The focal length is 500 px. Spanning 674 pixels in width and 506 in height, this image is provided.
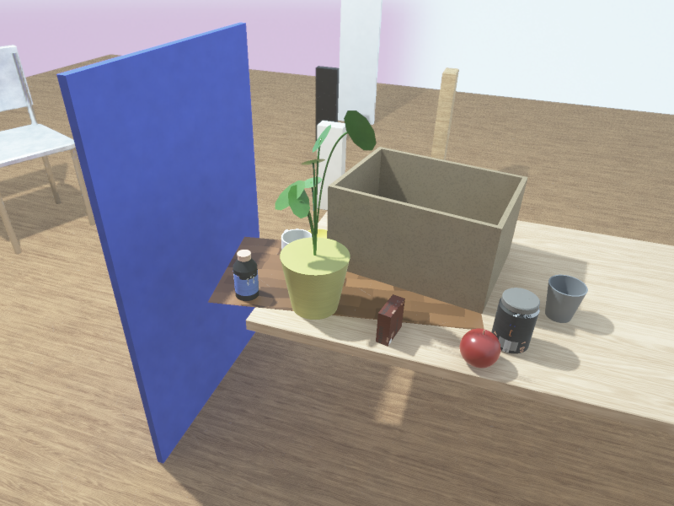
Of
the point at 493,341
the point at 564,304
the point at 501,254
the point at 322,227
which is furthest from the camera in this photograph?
the point at 322,227

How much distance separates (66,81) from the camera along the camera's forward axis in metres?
0.913

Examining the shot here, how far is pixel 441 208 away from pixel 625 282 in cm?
49.3

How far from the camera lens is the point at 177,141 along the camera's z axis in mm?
1270

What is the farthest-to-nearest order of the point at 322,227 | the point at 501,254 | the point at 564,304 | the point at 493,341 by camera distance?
1. the point at 322,227
2. the point at 501,254
3. the point at 564,304
4. the point at 493,341

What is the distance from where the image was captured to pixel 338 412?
5.534 ft

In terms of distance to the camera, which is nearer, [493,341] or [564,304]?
[493,341]

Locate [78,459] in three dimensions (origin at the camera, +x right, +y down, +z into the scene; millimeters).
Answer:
(-776, 619, 1513)

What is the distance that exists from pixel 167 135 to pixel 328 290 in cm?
56.6

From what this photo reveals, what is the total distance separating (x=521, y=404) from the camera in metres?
1.739

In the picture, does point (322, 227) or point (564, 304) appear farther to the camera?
point (322, 227)

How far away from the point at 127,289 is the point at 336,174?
1741mm

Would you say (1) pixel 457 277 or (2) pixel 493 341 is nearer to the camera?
(2) pixel 493 341

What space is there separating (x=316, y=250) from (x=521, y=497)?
3.250 feet

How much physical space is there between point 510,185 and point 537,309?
399 millimetres

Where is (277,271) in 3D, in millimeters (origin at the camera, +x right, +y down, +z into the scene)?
(-148, 45, 1257)

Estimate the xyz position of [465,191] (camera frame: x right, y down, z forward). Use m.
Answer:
(0.338, -0.163, 1.326)

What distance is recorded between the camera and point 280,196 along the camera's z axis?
3.333ft

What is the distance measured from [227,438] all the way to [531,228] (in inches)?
44.60

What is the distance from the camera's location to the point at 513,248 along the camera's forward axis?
1382 millimetres

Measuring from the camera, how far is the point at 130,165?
1.118 m

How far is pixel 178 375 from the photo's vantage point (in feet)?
4.903

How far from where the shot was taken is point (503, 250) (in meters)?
1.178
